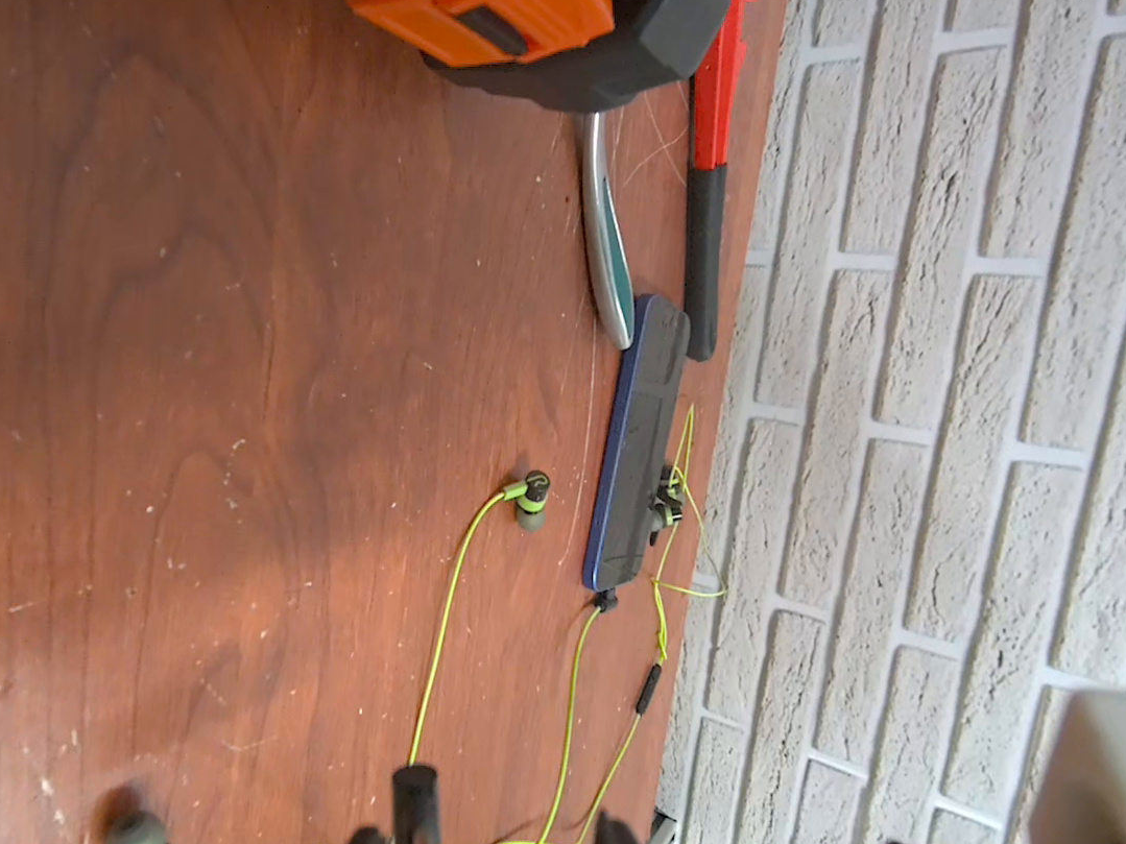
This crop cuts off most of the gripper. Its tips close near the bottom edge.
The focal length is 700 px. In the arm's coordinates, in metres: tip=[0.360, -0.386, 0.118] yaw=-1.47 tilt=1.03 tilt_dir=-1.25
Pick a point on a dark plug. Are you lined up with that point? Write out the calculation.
Dark plug: pixel (416, 816)
Spot straight below the gripper: (93, 637)
Error right in the image ≈ 0.004 m
Error up in the image ≈ -0.006 m
Image right, in the arm's axes = (cos(yaw), sin(yaw)) = (cos(-1.47), sin(-1.47)) = (0.101, -0.995)
Image up, in the arm's axes = (-sin(yaw), cos(yaw)) = (0.995, 0.101)
Move = error right × image right + error up × image up = 0.004 × (0.101, -0.995) + (-0.006) × (0.995, 0.101) = (-0.006, -0.005) m
New position = tip + move = (0.360, -0.386) + (-0.006, -0.005) = (0.354, -0.391) m
Length of the move = √((-0.006)² + (-0.005)²) = 0.008 m
Lined up (within 0.02 m)? 0.008 < 0.02, so yes
